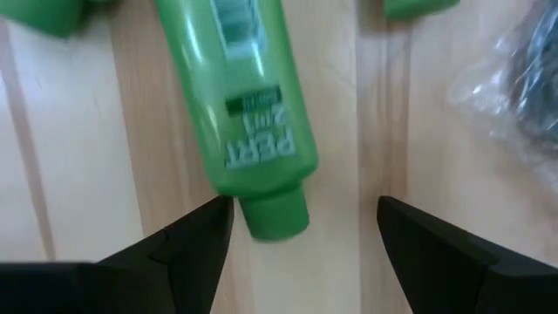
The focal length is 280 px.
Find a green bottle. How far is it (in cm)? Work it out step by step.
Pixel: (227, 36)
Opposite edges: (195, 126), (302, 96)
Size in pixels = √((302 − 195)² + (126 − 96)²) = 111 px
True size ≈ 3.5 cm
Depth = focal length × true size / size in pixels = 280 × 3.5 / 111 = 8.8 cm
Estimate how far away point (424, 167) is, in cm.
11.3
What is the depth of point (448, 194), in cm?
11.5
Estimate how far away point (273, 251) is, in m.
0.12
